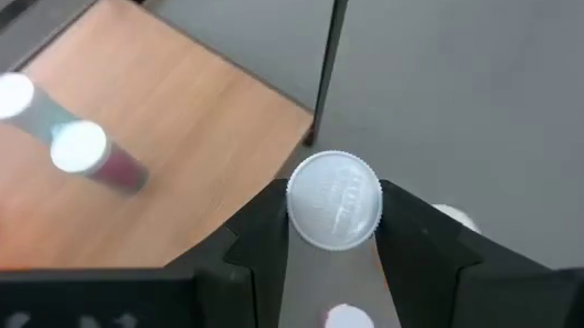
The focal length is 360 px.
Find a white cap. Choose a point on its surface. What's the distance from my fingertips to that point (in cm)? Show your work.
Where the fingertips would meet: at (332, 195), depth ≈ 11.0 cm
White cap: at (333, 189), depth ≈ 9.6 cm
Ahead = object depth - fingertip depth = 9.6 - 11.0 = -1.4 cm
Right of the fingertips ≈ -0.1 cm
Down from the fingertips ≈ -0.4 cm
Distance = √(ahead² + right² + down²) = √((-1.4)² + (-0.1)² + (-0.4)²) = 1.5 cm
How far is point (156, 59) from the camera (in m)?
0.269
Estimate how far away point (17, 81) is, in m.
0.185
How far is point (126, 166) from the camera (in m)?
0.200
